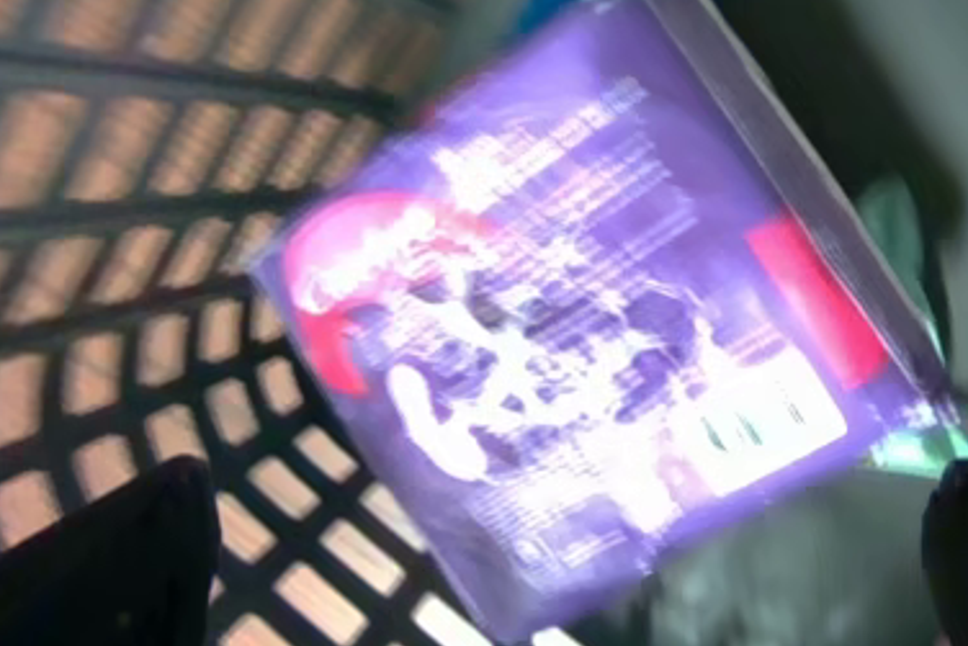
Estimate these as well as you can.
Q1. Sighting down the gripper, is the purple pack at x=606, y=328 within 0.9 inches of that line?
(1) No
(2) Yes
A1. 1

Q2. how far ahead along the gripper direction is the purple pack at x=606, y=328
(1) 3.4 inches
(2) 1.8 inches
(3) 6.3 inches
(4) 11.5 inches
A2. 1

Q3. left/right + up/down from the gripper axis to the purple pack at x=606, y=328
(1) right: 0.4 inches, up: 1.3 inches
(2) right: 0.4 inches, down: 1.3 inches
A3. 2

